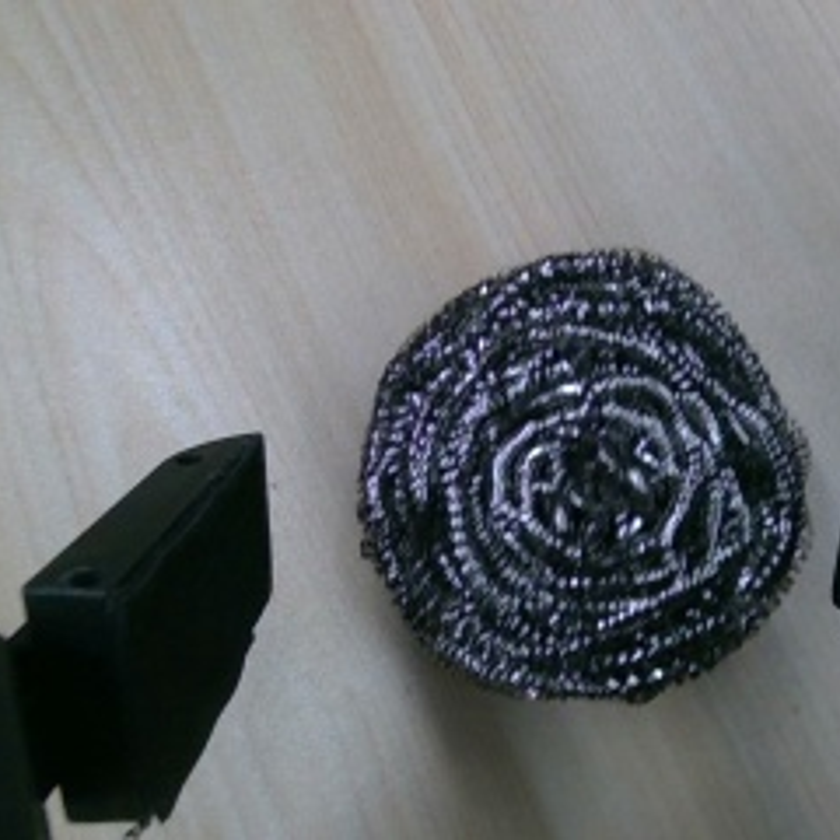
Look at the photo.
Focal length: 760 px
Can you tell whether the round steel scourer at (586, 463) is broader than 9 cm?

No

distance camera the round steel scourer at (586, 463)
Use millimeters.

Roughly 91 mm.

